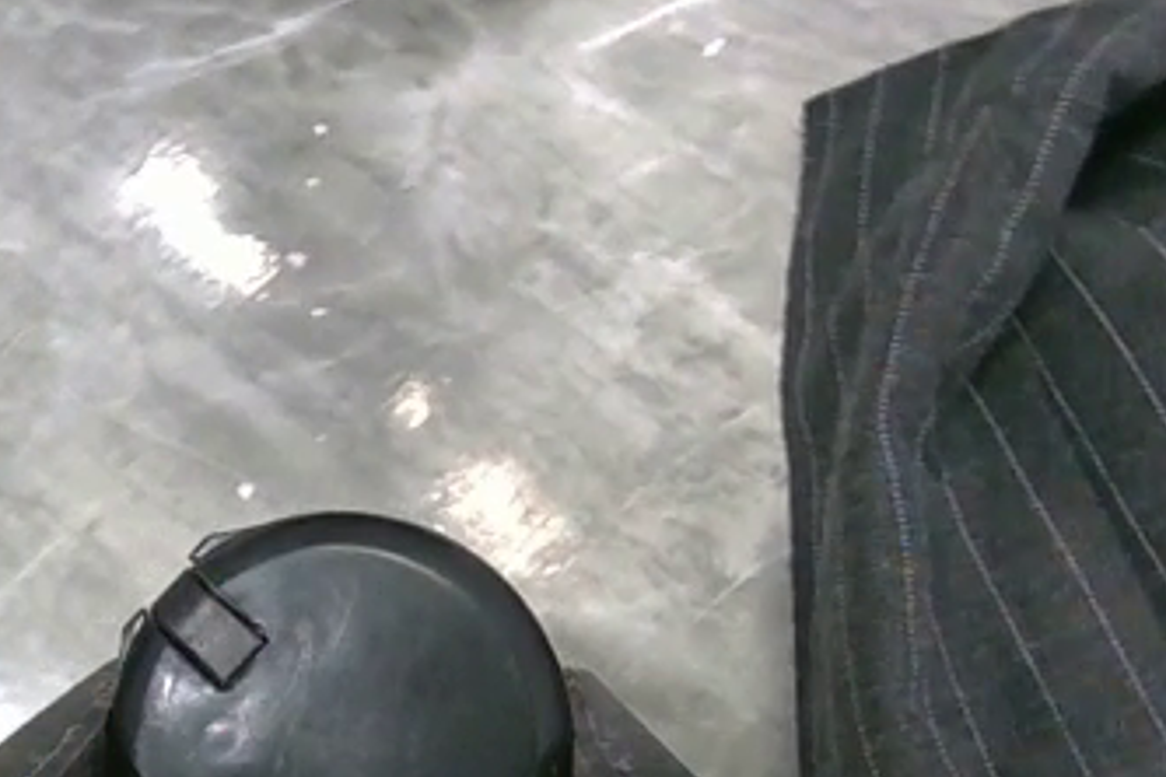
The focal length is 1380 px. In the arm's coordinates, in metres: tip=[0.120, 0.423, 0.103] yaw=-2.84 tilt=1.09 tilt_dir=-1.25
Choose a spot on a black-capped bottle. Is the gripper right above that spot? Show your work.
Black-capped bottle: at (341, 715)
Spot straight below the gripper: (347, 703)
Offset right in the picture ≈ 0.000 m
Offset up in the picture ≈ -0.002 m
Picture right, in the arm's axes = (cos(yaw), sin(yaw)) = (cos(-2.84), sin(-2.84)) = (-0.955, -0.297)
Picture up, in the arm's axes = (-sin(yaw), cos(yaw)) = (0.297, -0.955)
Move = offset right * picture right + offset up * picture up = 0.000 * (-0.955, -0.297) + (-0.002) * (0.297, -0.955) = (-0.001, 0.002) m
Goal = tip + move = (0.120, 0.423) + (-0.001, 0.002) = (0.119, 0.425) m
Distance to move = sqrt((-0.001)^2 + 0.002^2) = 0.002 m
Lined up (within 0.02 m)? 0.002 < 0.02, so yes
